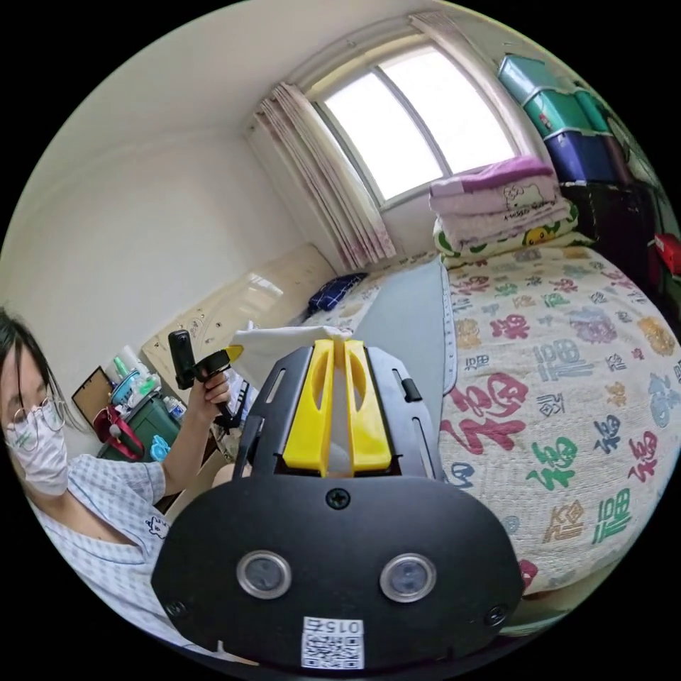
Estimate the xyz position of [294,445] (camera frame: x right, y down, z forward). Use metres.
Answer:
(-0.015, 0.035, 0.063)

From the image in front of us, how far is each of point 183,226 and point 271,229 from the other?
93.9 cm

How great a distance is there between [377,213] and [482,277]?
123.5cm

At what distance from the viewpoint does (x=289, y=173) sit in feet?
5.58

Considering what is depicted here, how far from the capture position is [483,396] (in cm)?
43.8

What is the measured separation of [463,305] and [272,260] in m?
1.77

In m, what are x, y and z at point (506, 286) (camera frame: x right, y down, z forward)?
(0.765, -0.265, 0.695)

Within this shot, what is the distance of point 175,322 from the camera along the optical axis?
47.03 inches

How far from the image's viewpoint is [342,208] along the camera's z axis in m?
1.75

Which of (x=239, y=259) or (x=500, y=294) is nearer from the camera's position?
(x=500, y=294)

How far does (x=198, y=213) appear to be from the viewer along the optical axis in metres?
1.34

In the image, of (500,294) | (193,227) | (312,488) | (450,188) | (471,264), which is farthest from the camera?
(193,227)

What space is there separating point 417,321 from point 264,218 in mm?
2005

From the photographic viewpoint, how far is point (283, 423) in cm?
7.0

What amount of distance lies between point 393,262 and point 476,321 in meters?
1.50

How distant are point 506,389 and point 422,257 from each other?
1605mm

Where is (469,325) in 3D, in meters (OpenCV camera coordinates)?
(0.499, -0.072, 0.666)

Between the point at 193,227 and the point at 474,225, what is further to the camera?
the point at 193,227

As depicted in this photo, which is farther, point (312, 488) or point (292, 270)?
point (292, 270)

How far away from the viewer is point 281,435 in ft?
0.22

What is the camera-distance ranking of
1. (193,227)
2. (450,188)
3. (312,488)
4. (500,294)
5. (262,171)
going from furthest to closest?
(262,171)
(193,227)
(450,188)
(500,294)
(312,488)

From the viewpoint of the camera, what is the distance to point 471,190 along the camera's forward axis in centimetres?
77.0

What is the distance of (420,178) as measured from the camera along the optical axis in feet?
4.89
